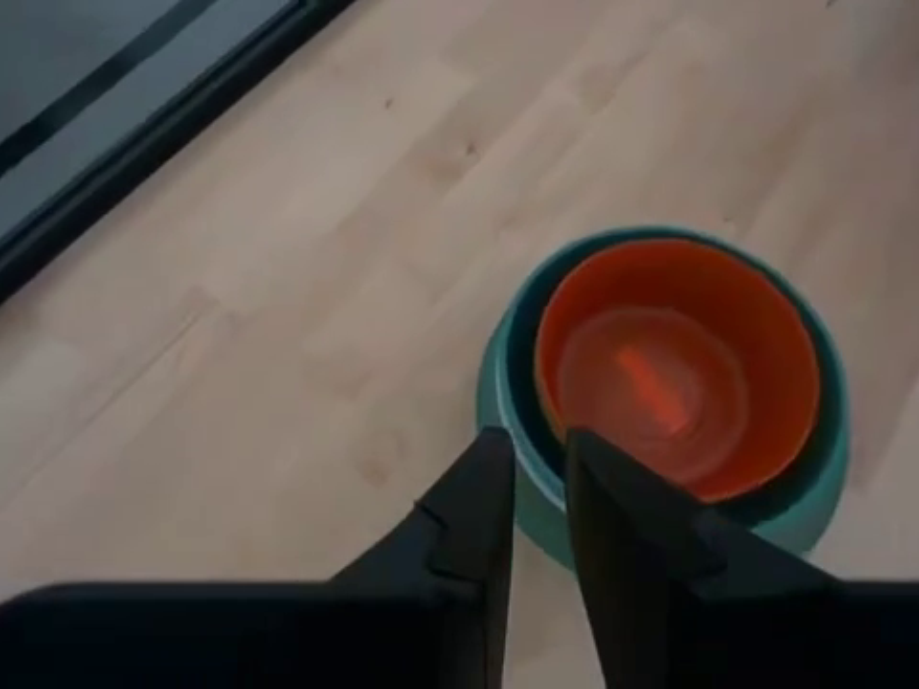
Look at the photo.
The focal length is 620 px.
What's the horizontal offset of the blue bowl @ (785, 510) from the tool tip in this view (mm)?
=> right by 109
Estimate the distance between the fingertips and the orange bowl @ (676, 364). (Unit: mm) Leave out the unit.
=> 208
how much up/down does the arm need to go, in the end effector's frame, to face the blue bowl @ (785, 510) straight on
(Unit: mm)
=> down by 89
How far ahead of the fingertips is the blue bowl @ (785, 510), measured along the gripper's pointing direction (mm)? Leave out the unit.
=> 114
